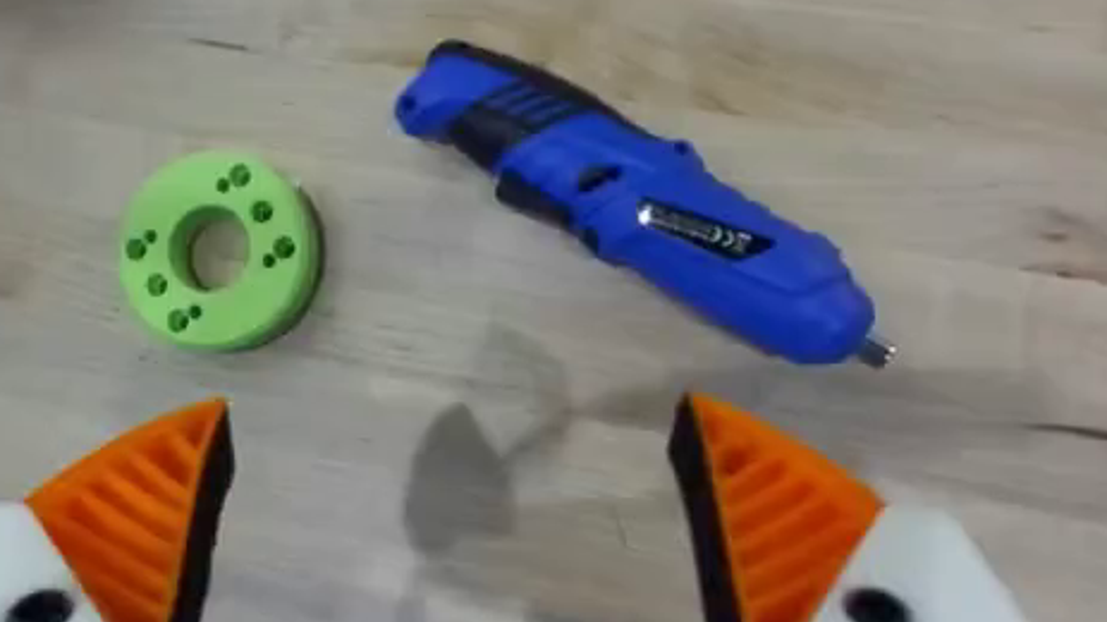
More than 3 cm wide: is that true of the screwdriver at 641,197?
Yes
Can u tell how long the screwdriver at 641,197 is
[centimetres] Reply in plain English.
I'd say 20.3 cm.
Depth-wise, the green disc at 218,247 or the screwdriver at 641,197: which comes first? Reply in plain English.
The screwdriver is in front.
